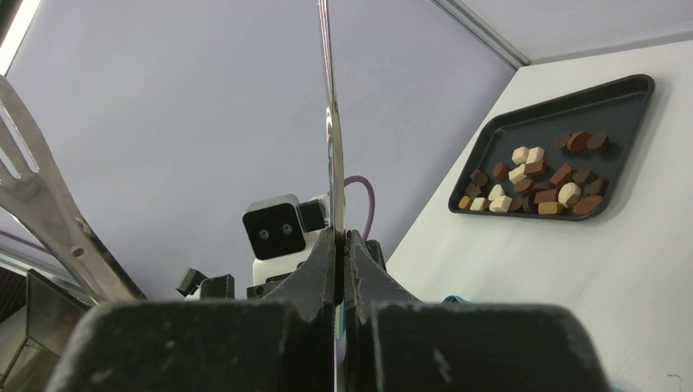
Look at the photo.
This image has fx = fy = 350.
How far apart are the black tray @ <605, 108> and the chocolate @ <585, 206> in real space, point to point? A rough figure will do. -> 8 in
Distance of the black tray @ <605, 108> from the lens? A rough figure will do. -> 22 in
Would you mind estimating how wide the black tray @ <605, 108> is? A rough figure will do. -> 14 in
